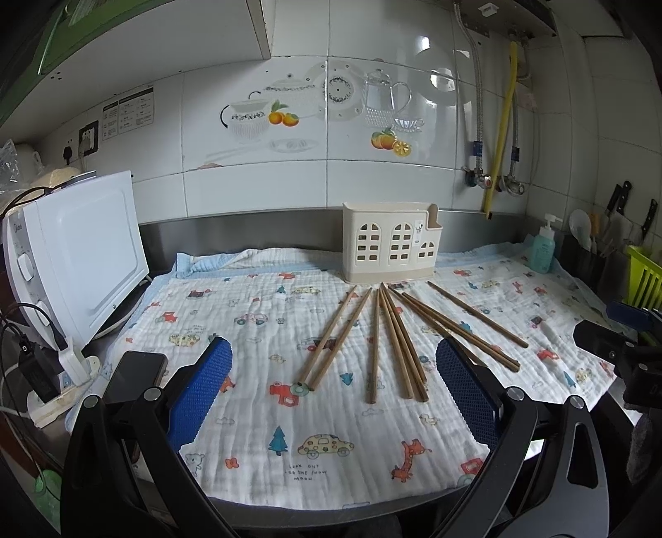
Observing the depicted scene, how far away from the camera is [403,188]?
0.57 m

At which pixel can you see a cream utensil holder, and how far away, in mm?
(391, 248), 453 mm

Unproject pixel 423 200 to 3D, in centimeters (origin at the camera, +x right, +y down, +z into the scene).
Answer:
(22.3, -16.6, 59.3)

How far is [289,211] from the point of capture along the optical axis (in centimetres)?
52.9

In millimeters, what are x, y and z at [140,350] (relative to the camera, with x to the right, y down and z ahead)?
(-277, 119, 273)

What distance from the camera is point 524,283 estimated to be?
463 mm

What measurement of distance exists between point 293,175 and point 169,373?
446mm

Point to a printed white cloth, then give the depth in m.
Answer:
(257, 331), 0.343 m

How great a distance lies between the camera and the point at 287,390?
253 millimetres

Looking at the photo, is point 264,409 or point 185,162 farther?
point 185,162

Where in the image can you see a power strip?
(48, 409)

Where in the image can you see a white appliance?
[79,252]

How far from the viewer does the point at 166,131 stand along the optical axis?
421mm

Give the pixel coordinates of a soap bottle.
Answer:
[543,248]

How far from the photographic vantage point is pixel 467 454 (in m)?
0.17

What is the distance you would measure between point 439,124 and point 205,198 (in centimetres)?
57.7

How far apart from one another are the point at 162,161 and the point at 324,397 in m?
0.57

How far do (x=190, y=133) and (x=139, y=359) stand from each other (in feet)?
1.51

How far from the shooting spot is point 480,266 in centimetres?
54.6

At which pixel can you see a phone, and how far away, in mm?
(135, 374), 228 mm

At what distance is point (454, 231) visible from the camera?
1.999ft

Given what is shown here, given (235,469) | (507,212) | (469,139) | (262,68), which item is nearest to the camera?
(235,469)

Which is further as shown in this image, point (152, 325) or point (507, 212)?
point (507, 212)
